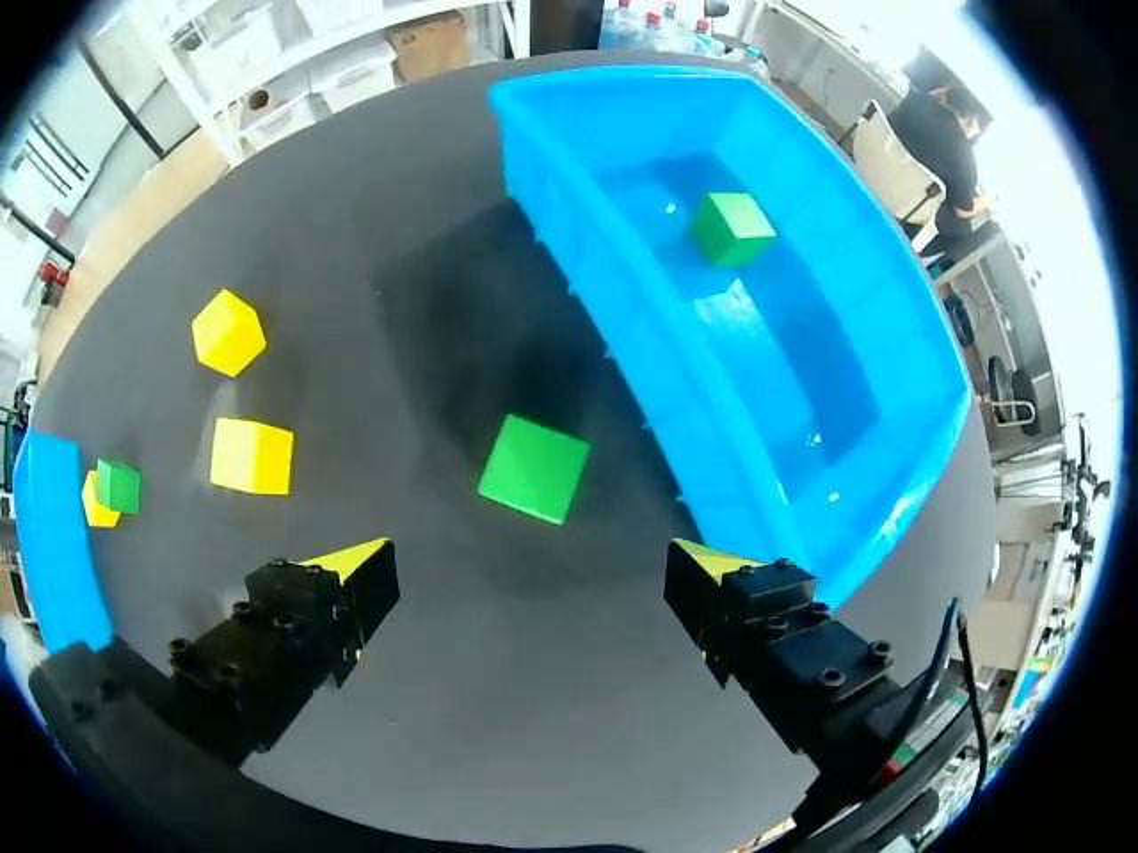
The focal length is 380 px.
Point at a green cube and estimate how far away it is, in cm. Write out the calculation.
Position in the image: (536, 466)
Opposite edges: (492, 454), (577, 485)
Size in pixels = sqrt((577 - 492)**2 + (485 - 454)**2) = 90 px
Actual size ~ 3.0 cm
Depth = focal length * actual size / size in pixels = 380 * 3.0 / 90 = 12.7 cm
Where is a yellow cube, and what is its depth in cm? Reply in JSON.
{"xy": [251, 461], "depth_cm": 12.0}
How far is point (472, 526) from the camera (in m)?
0.146
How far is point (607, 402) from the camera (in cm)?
15.9
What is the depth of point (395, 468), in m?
0.150
